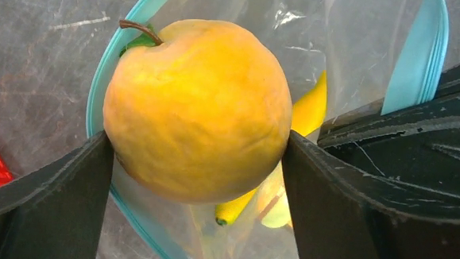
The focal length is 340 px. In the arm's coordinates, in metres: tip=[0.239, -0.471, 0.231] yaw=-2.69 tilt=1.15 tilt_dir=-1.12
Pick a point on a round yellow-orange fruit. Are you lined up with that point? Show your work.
Round yellow-orange fruit: pixel (197, 110)
Spot straight below the gripper: (197, 139)
Offset right in the picture ≈ 0.000 m
Offset up in the picture ≈ 0.004 m
Picture right, in the arm's axes = (cos(yaw), sin(yaw)) = (cos(-2.69), sin(-2.69)) = (-0.900, -0.436)
Picture up, in the arm's axes = (-sin(yaw), cos(yaw)) = (0.436, -0.900)
Move = offset right * picture right + offset up * picture up = 0.000 * (-0.900, -0.436) + 0.004 * (0.436, -0.900) = (0.002, -0.004) m
New position = tip + move = (0.239, -0.471) + (0.002, -0.004) = (0.241, -0.475) m
Length of the move = sqrt(0.002^2 + (-0.004)^2) = 0.004 m
Lined up (within 0.02 m)? 0.004 < 0.02, so yes
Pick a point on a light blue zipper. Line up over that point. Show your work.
Light blue zipper: pixel (415, 56)
Spot straight below the gripper: (197, 139)
Offset right in the picture ≈ 0.068 m
Offset up in the picture ≈ 0.018 m
Picture right, in the arm's axes = (cos(yaw), sin(yaw)) = (cos(-2.69), sin(-2.69)) = (-0.900, -0.436)
Picture up, in the arm's axes = (-sin(yaw), cos(yaw)) = (0.436, -0.900)
Move = offset right * picture right + offset up * picture up = 0.068 * (-0.900, -0.436) + 0.018 * (0.436, -0.900) = (-0.053, -0.046) m
New position = tip + move = (0.239, -0.471) + (-0.053, -0.046) = (0.186, -0.517) m
Length of the move = sqrt((-0.053)^2 + (-0.046)^2) = 0.070 m
Lined up before moving (within 0.02 m)? 0.070 >= 0.02, so no
